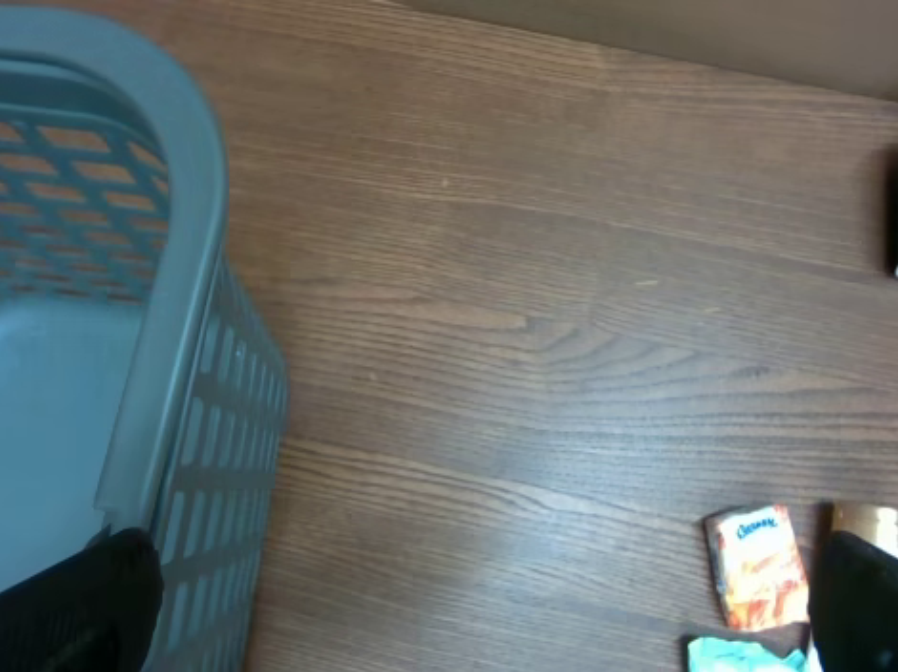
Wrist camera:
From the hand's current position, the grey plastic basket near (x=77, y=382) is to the left.
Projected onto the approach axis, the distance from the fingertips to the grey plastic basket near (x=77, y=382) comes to 299 millimeters.
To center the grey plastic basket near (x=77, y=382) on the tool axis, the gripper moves 276 millimeters left and 137 millimeters down.
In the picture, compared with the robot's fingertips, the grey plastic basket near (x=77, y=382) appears higher.
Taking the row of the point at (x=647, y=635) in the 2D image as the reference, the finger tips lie above it.
